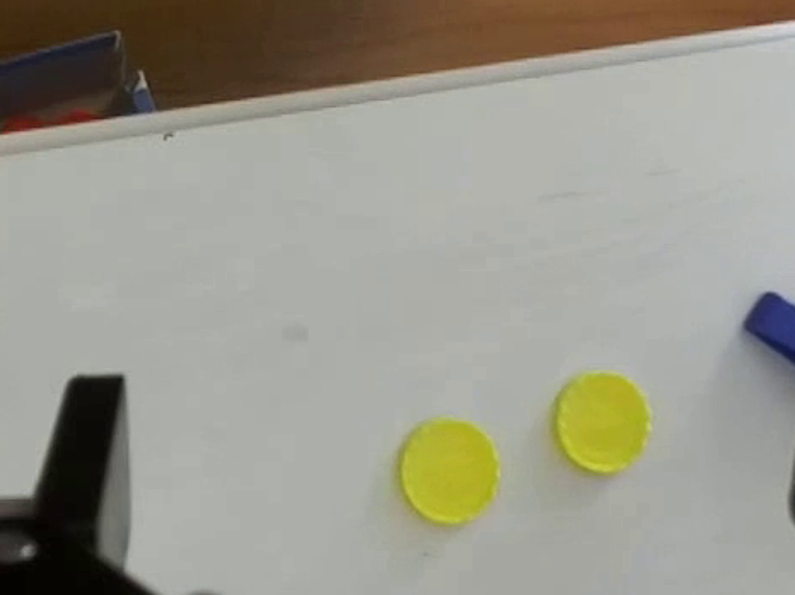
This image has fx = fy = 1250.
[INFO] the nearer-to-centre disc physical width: 1.3 in
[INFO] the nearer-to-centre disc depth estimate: 15.1 in
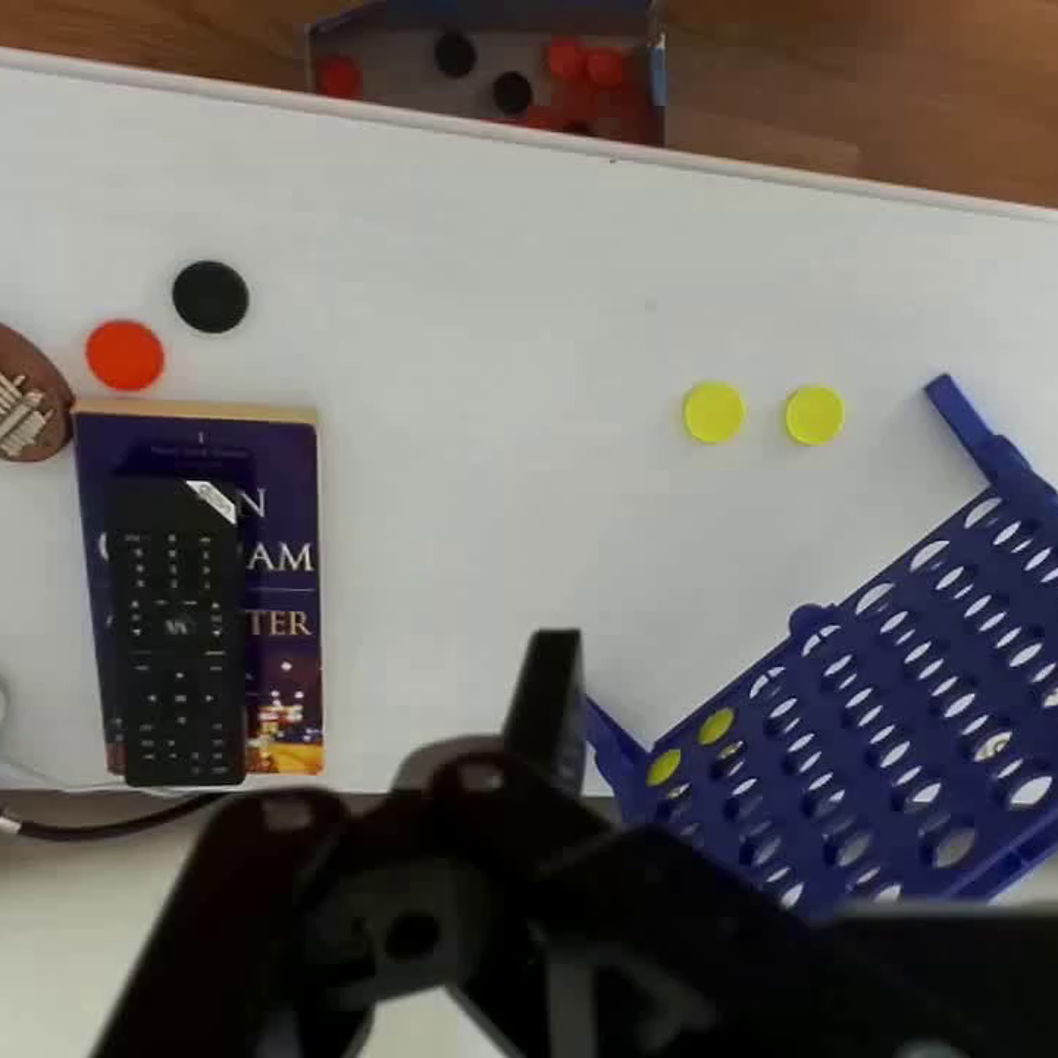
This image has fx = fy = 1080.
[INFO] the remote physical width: 2.5 in
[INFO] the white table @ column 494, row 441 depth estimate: 21.7 in
